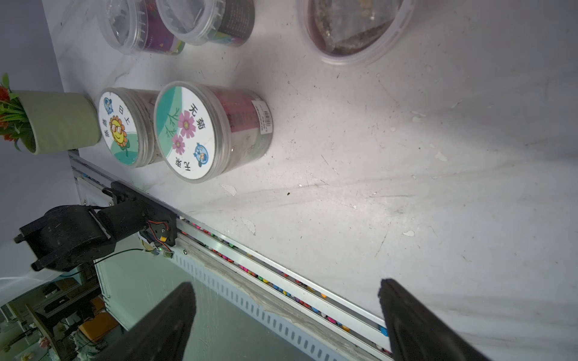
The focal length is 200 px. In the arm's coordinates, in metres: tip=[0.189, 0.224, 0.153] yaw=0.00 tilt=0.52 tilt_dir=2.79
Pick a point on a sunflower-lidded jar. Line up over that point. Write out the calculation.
Sunflower-lidded jar: pixel (125, 106)
Where the gripper would land: (349, 191)
Error right in the picture ~ -0.213 m
Error up in the picture ~ 0.080 m
Picture right, in the arm's axes = (cos(yaw), sin(yaw)) = (cos(0.00), sin(0.00)) = (1.000, 0.000)
Picture up, in the arm's axes = (-sin(yaw), cos(yaw)) = (0.000, 1.000)
Move = error right * picture right + error up * picture up = -0.213 * (1.000, 0.000) + 0.080 * (0.000, 1.000) = (-0.213, 0.080) m
Goal = tip + move = (0.189, 0.224) + (-0.213, 0.080) = (-0.024, 0.304) m
Length of the move = sqrt((-0.213)**2 + 0.080**2) = 0.228 m
Lined up before moving (within 0.02 m)? 0.228 >= 0.02, so no
